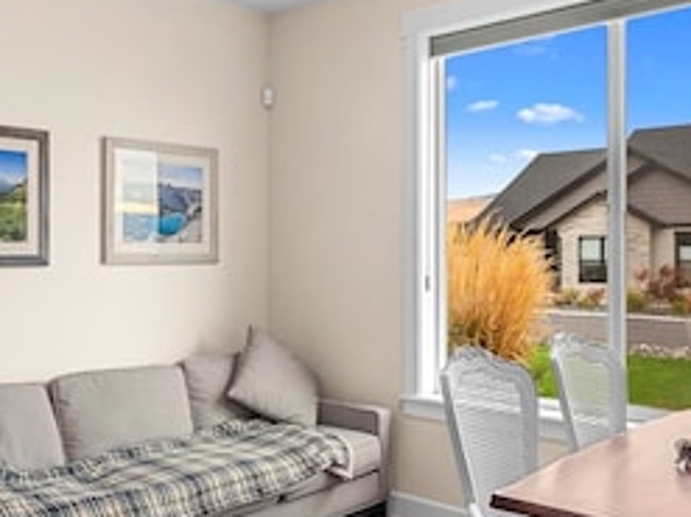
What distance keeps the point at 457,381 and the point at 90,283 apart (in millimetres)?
2196

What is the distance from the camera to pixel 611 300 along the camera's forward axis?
12.1 feet

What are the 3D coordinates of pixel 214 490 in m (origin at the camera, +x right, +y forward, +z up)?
(-0.53, 3.22, -0.91)

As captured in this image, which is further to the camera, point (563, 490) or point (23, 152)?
point (23, 152)

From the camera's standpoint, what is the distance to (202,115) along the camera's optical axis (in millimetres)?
4451

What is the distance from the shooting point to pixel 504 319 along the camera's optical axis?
13.2 ft

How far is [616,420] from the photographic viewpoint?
2813 millimetres

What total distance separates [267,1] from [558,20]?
164 cm

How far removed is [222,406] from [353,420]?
26.4 inches

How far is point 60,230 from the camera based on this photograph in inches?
149

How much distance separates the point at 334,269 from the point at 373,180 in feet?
1.75

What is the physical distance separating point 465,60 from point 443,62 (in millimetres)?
112

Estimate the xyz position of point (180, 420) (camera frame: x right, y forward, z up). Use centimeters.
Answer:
(-80, 392, -77)

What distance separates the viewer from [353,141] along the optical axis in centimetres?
439

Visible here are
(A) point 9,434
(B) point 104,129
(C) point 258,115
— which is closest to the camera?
(A) point 9,434

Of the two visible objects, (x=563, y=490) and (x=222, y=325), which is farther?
(x=222, y=325)

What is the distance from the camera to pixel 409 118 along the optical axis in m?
4.16

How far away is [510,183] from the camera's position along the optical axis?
4053 millimetres

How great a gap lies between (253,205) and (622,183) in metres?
2.03

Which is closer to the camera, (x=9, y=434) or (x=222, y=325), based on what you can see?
(x=9, y=434)

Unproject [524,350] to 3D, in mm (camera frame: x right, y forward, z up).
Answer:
(831, 4001, -434)

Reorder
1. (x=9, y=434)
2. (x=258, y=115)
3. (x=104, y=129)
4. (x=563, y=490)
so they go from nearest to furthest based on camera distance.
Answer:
(x=563, y=490) → (x=9, y=434) → (x=104, y=129) → (x=258, y=115)

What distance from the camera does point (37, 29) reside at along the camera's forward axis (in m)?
3.68
